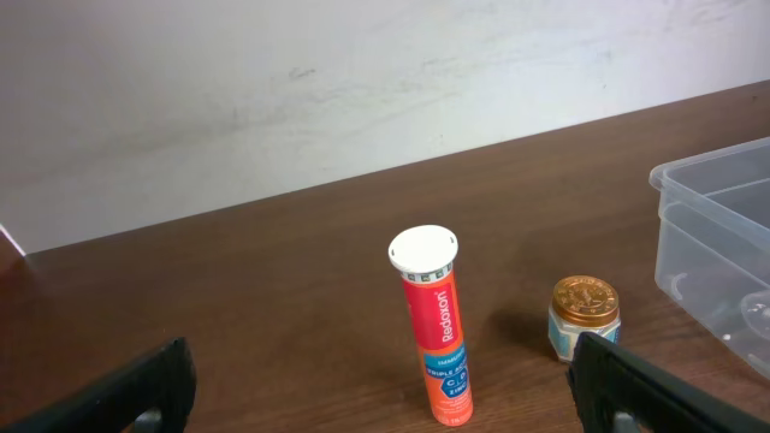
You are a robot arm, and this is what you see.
Relative to the container at (x=712, y=268), is the camera's pointing error a leftward one? yes
If the photo were mistakenly rotated 180 degrees and then flipped left-to-right, which side of centre would the container at (x=712, y=268) be on, left or right? right
